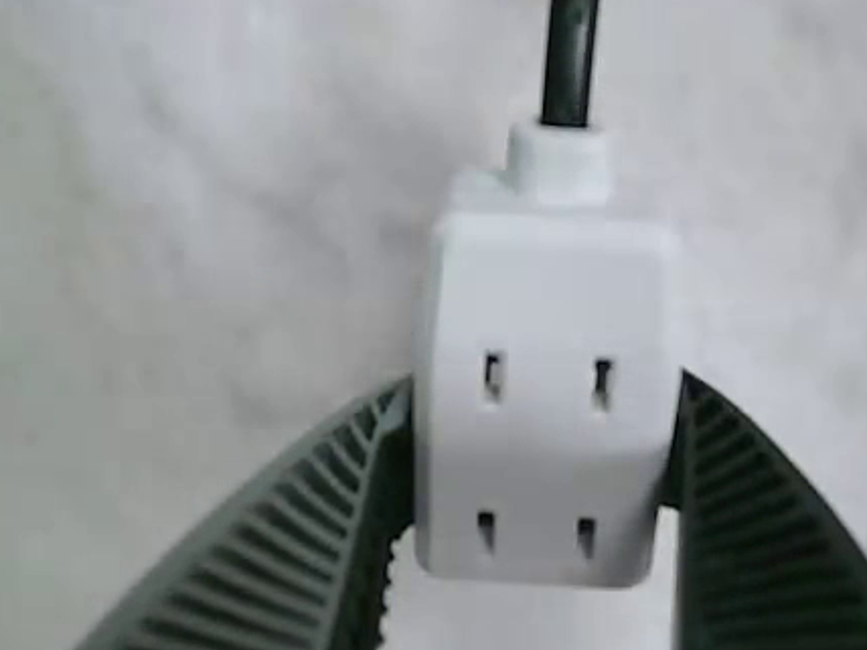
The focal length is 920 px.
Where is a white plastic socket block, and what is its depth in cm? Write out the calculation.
Position in the image: (545, 377)
Endpoints: (533, 582), (563, 127)
Size in the image = sqrt((563 - 533)**2 + (582 - 127)**2) = 456 px
Actual size ~ 5.2 cm
Depth = focal length * actual size / size in the image = 920 * 5.2 / 456 = 10.5 cm
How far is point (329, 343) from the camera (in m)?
0.15
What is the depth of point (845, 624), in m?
0.08
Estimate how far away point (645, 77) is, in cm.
13.7
